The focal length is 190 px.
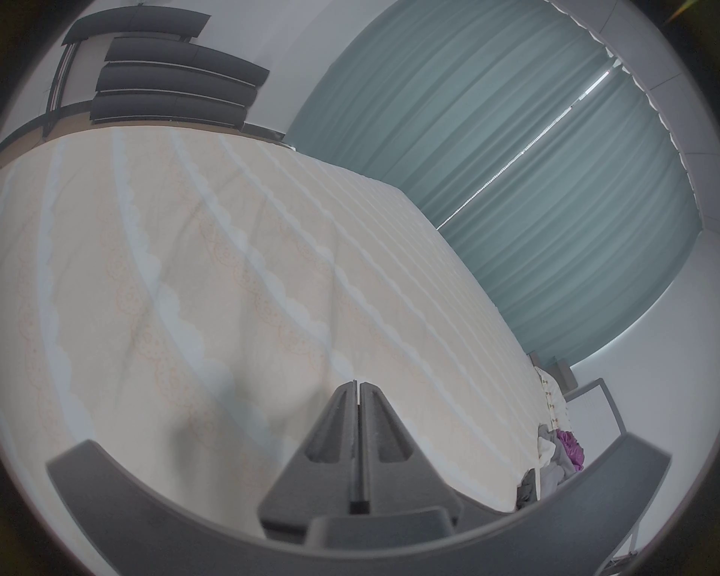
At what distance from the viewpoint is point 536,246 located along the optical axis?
99.4 centimetres

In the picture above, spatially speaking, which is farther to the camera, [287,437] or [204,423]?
[287,437]

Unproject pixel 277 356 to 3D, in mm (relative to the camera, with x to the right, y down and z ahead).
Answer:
(-53, 44, 117)

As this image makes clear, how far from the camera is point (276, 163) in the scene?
0.910 feet

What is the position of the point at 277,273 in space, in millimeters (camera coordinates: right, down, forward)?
(-70, -13, 157)

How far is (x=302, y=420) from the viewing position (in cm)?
10.2

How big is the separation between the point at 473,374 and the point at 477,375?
0.02 m

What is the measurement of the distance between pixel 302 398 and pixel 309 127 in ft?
7.08

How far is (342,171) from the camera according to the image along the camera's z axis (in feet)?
1.66

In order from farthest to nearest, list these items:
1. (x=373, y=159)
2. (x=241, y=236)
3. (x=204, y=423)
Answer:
(x=373, y=159)
(x=241, y=236)
(x=204, y=423)

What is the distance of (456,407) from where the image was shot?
0.687ft

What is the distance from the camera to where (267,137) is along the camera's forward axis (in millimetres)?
1498

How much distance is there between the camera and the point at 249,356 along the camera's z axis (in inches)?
4.13

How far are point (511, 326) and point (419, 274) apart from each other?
1346 mm

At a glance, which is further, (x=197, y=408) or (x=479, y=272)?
(x=479, y=272)

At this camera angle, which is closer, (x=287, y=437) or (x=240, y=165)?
(x=287, y=437)

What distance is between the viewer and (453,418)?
0.632 ft

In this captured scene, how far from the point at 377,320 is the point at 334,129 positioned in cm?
187.5

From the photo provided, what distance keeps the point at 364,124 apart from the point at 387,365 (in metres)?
1.77

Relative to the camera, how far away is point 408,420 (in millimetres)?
152

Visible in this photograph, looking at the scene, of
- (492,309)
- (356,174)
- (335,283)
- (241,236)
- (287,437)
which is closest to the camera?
(287,437)

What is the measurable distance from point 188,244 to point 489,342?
2.046 feet

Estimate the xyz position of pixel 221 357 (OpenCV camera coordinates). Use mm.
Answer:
(-79, 40, 93)
